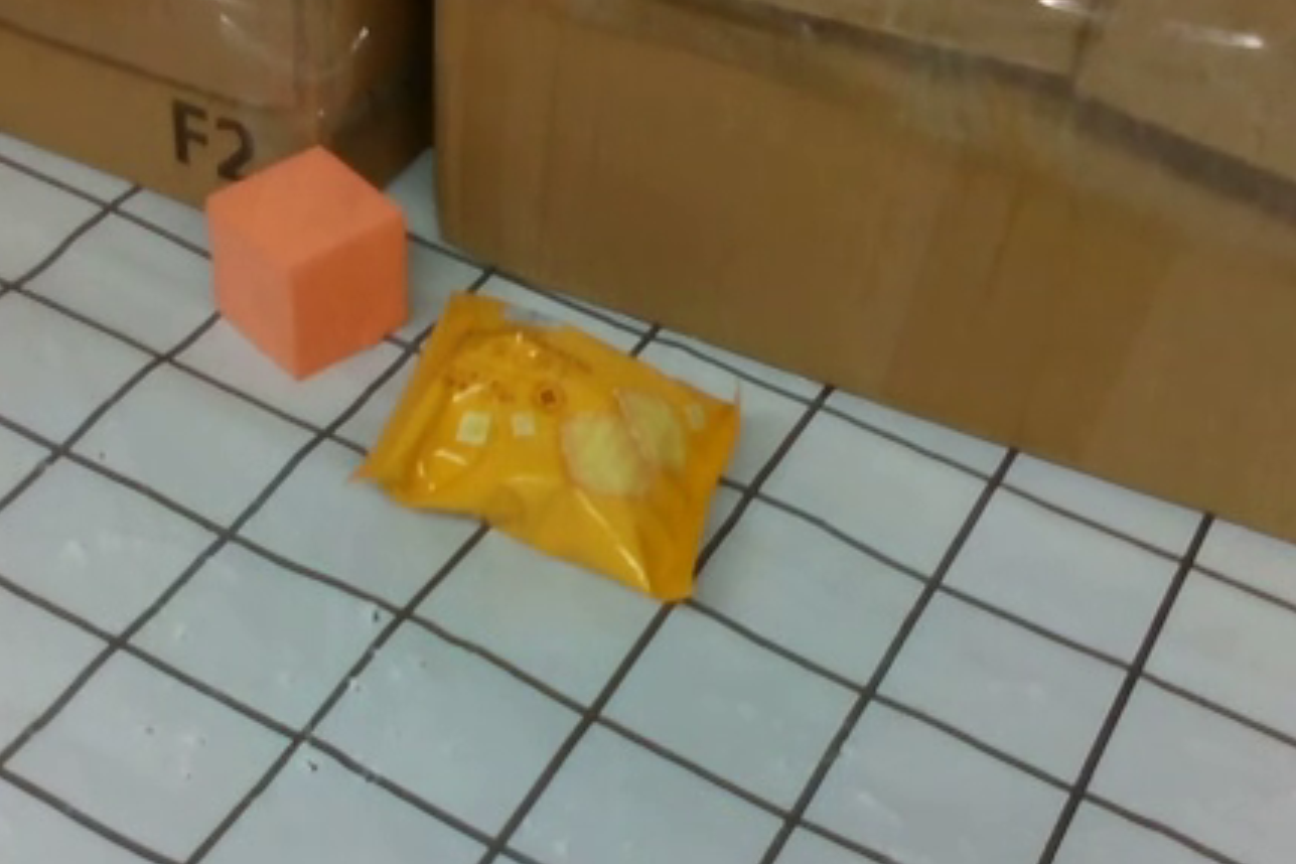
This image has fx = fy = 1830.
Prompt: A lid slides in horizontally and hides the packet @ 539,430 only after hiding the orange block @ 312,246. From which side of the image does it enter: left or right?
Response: left

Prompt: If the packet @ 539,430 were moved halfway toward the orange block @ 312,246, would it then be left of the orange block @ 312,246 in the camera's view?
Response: no

